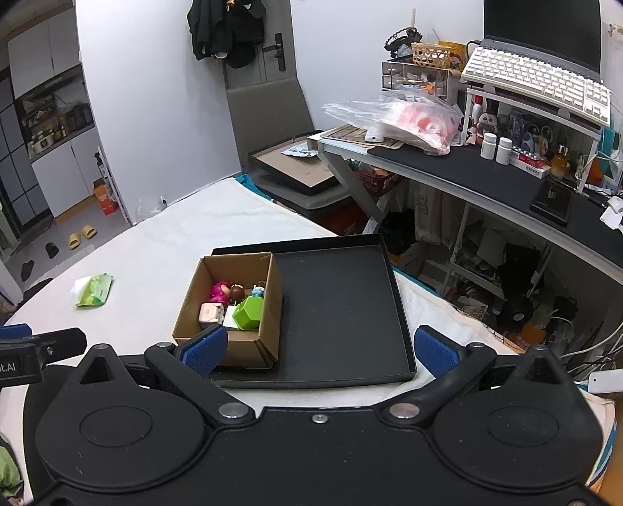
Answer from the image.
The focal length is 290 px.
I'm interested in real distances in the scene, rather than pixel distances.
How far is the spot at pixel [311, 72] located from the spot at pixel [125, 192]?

1266 millimetres.

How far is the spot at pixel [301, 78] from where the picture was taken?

1120 millimetres.

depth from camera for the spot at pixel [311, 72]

1064 millimetres.

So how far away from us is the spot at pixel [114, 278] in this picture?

638 millimetres.

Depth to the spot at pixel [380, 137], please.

573 millimetres.

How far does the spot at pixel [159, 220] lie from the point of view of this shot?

842 millimetres.

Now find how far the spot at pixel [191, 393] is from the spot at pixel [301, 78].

1347 millimetres.

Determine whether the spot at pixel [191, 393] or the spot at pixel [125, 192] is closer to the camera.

The spot at pixel [191, 393].

